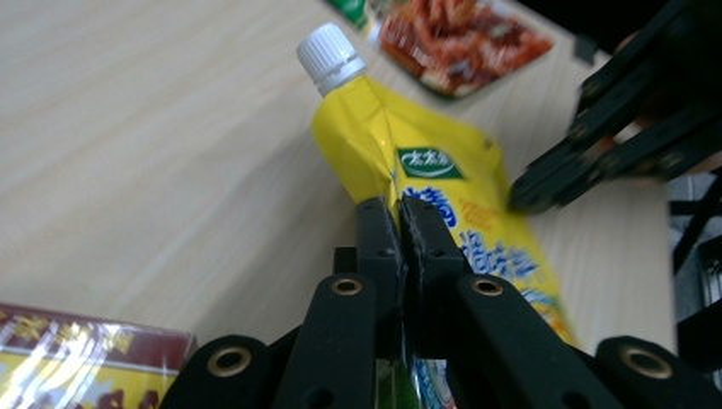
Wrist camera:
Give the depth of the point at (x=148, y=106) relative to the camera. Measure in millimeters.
179 millimeters.
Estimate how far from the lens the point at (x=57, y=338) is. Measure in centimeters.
10.2 centimeters.
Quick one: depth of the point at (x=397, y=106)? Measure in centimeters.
17.6 centimeters.
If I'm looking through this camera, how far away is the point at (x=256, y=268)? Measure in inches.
5.9 inches.
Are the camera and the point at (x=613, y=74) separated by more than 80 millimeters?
Yes.
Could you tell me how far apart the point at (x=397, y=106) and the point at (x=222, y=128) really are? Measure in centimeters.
8.7 centimeters.
